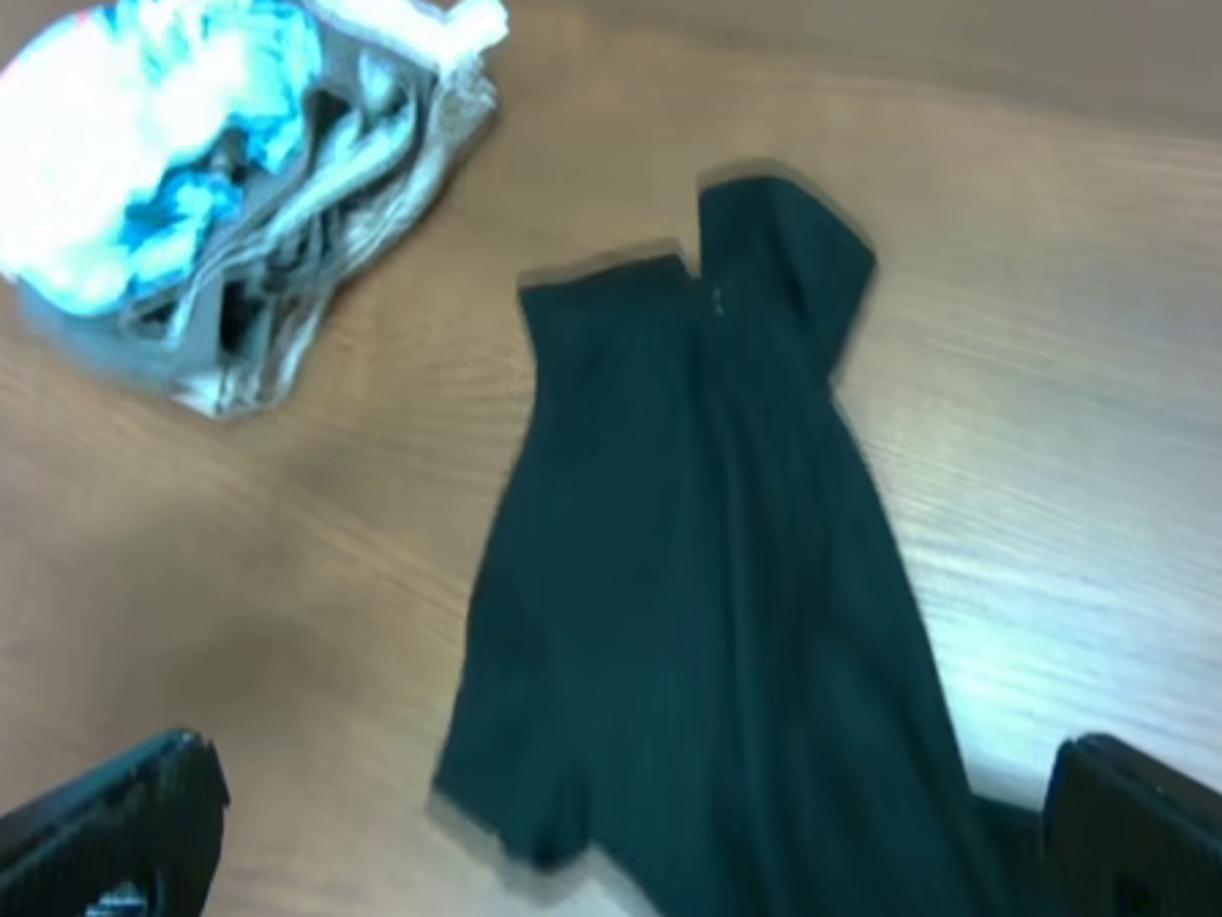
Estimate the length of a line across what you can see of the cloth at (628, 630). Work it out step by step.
Physical size ≈ 22.2 cm
Opposite edges: (462, 678), (895, 555)
Size in the image = √((895 - 462)² + (678 - 555)²) = 450 px
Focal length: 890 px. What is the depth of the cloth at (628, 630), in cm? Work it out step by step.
Distance from the camera = focal length × physical size / size in the image = 890 × 22.2 / 450 = 43.9 cm
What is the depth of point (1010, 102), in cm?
48.9
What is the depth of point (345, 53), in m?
0.54
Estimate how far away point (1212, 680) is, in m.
0.37
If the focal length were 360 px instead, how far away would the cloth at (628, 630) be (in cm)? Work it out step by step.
Distance from the camera = focal length × physical size / size in the image = 360 × 22.2 / 450 = 17.8 cm
